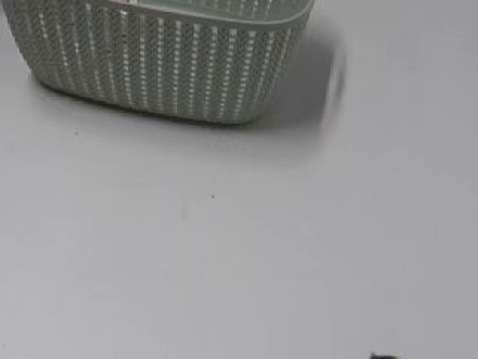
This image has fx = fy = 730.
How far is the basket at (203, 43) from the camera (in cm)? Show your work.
True span ≈ 18.7 cm
Edges: (12, 29), (303, 29)
Span in pixels = 303 - 12 = 291 px
Distance = focal length * true span / span in pixels = 730 * 18.7 / 291 = 46.9 cm
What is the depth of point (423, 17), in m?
0.600
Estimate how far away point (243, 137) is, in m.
0.501
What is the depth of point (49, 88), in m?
0.519
